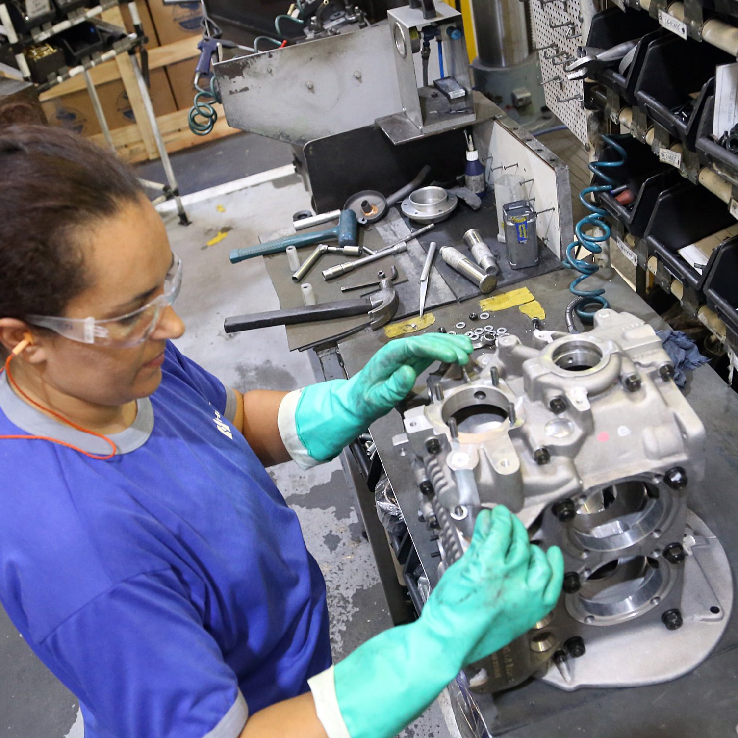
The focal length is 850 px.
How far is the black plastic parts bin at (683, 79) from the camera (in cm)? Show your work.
Edge pixels: (703, 42), (657, 124)
Actual size across the line of sight ≈ 18.8 cm
Size in the image = sqrt((703 - 657)^2 + (124 - 42)^2) = 94 px
Distance from the camera = focal length * actual size / size in the image = 850 * 18.8 / 94 = 170.0 cm
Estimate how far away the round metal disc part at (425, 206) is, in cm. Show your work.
Edge pixels: (400, 204), (457, 204)
Actual size across the line of sight ≈ 15.1 cm
Size in the image = 457 - 400 = 57 px
Distance from the camera = focal length * actual size / size in the image = 850 * 15.1 / 57 = 225.2 cm
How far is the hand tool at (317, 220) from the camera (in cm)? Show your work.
Edge pixels: (293, 226), (341, 213)
Actual size across the line of sight ≈ 13.8 cm
Size in the image = sqrt((341 - 293)^2 + (226 - 213)^2) = 50 px
Distance from the camera = focal length * actual size / size in the image = 850 * 13.8 / 50 = 234.6 cm
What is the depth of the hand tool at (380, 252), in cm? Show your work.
Edge pixels: (322, 275), (435, 226)
Actual size across the line of sight ≈ 31.0 cm
Size in the image = sqrt((435 - 322)^2 + (275 - 226)^2) = 123 px
Distance from the camera = focal length * actual size / size in the image = 850 * 31.0 / 123 = 214.2 cm
